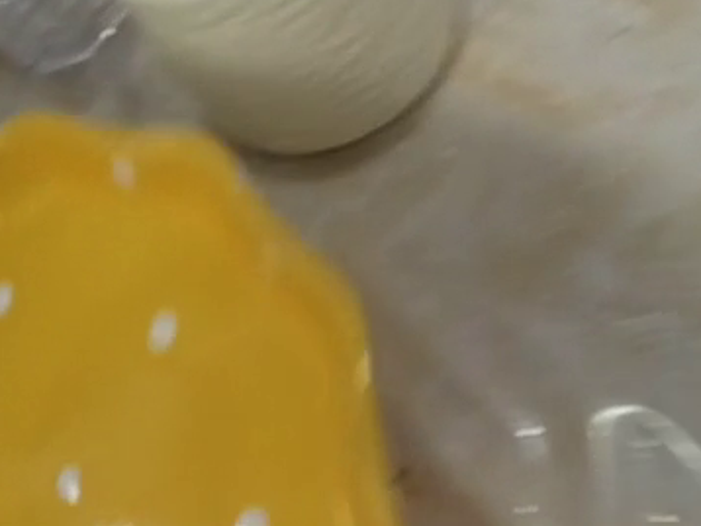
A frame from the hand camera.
Q1. Quick sanity check: pixel x=451, y=298 more than 20 inches out from the camera? Write 1 for yes and 0 for no.
A1. 0

Q2. Quick sanity check: pixel x=457, y=499 more than 5.6 inches out from the camera? Write 1 for yes and 0 for no.
A2. 1

Q3. Quick sanity check: pixel x=568, y=517 more than 7 inches out from the camera? Write 1 for yes and 0 for no.
A3. 1

Q4. Quick sanity check: pixel x=22, y=302 more than 21 inches out from the camera? Write 1 for yes and 0 for no.
A4. 0

Q5. Quick sanity check: pixel x=645, y=311 more than 16 inches out from the camera? Write 1 for yes and 0 for no.
A5. 0

